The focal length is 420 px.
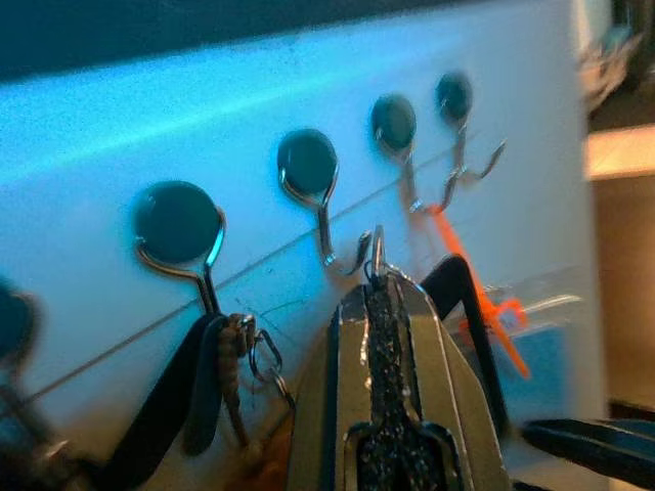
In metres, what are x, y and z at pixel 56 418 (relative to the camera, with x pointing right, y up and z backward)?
(-0.060, -0.038, -0.091)

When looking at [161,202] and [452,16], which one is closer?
[161,202]

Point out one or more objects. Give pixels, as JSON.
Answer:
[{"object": "wire hook", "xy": [324, 220]}, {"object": "thin metal key ring", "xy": [377, 252]}]

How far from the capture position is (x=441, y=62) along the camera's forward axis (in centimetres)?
18.7

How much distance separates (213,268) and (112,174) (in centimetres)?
3.4

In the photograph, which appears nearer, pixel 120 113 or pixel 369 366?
pixel 369 366

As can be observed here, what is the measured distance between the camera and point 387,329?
8.6 cm

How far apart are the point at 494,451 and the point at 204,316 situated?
73 millimetres

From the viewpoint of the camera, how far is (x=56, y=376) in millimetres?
91

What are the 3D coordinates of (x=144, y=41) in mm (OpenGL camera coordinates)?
(-46, 50, -103)

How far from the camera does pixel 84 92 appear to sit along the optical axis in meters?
0.094

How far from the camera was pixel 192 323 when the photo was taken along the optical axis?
110mm

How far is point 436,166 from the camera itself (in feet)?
0.615

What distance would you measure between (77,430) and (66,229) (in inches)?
1.80

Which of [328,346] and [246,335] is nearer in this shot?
[328,346]

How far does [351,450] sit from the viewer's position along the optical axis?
65mm

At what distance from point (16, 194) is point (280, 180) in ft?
0.217

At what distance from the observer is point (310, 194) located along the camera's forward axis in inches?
5.36
